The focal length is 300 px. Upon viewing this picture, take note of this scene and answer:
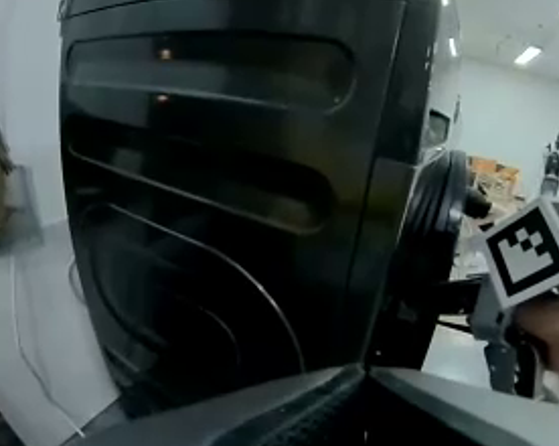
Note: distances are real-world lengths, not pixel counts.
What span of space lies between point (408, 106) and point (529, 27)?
5.33 metres

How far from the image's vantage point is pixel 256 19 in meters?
0.21

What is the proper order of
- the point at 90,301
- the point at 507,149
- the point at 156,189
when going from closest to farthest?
the point at 156,189, the point at 90,301, the point at 507,149

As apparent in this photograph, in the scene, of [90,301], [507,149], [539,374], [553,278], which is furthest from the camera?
[507,149]

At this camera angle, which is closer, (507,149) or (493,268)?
(493,268)

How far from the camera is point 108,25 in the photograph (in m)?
0.31

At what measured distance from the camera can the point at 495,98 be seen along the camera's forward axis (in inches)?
190.66

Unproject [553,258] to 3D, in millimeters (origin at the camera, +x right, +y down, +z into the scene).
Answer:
(180, 26, 151)

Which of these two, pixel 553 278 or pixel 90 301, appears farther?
pixel 90 301

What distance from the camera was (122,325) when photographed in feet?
1.60

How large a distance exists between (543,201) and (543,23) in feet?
16.62

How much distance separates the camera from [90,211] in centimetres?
42.5

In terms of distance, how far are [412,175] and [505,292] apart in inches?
4.54

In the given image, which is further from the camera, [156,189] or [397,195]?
[156,189]

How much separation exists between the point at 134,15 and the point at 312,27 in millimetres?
211

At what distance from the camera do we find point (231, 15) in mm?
225

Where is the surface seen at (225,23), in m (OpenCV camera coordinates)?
(-0.051, -0.160, 0.229)

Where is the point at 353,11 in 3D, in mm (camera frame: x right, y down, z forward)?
(43, -143, 176)

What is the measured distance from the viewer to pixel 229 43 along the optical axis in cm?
23.3

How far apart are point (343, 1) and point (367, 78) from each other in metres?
0.06

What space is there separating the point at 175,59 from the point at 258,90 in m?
0.10

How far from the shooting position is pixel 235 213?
0.917ft

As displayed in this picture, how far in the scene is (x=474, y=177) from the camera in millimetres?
4688
